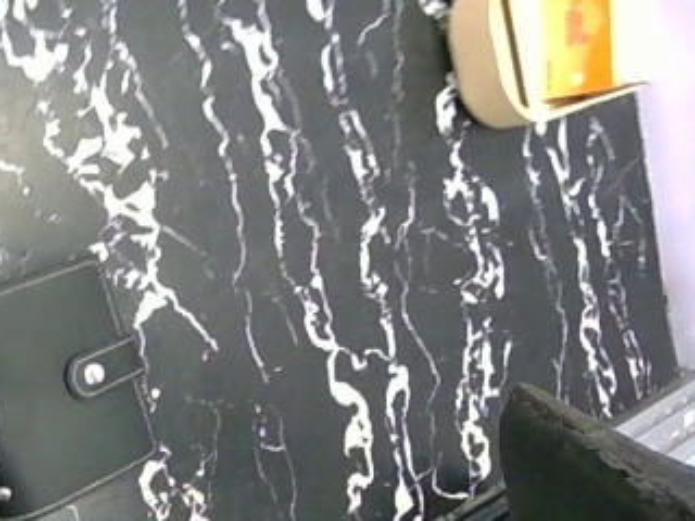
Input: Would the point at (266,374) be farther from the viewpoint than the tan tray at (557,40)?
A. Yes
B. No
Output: B. No
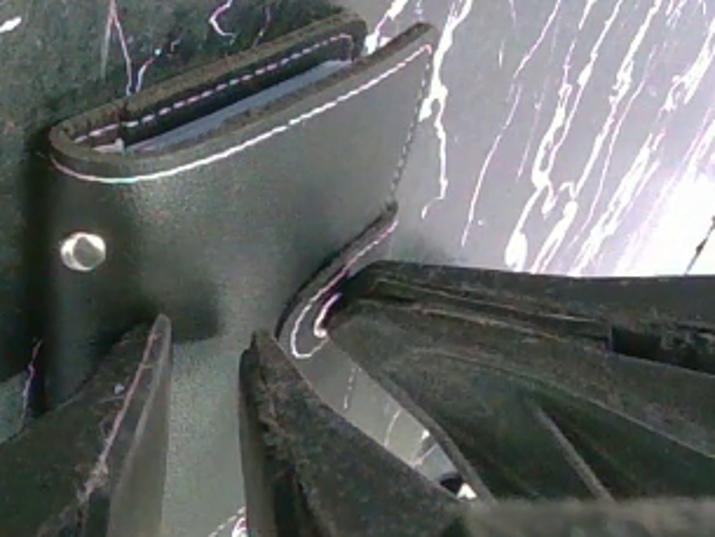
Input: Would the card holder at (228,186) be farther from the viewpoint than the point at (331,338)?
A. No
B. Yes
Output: A. No
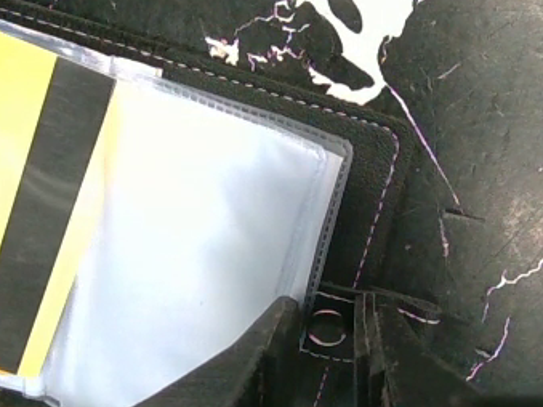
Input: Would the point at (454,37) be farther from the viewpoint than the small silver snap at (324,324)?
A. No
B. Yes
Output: A. No
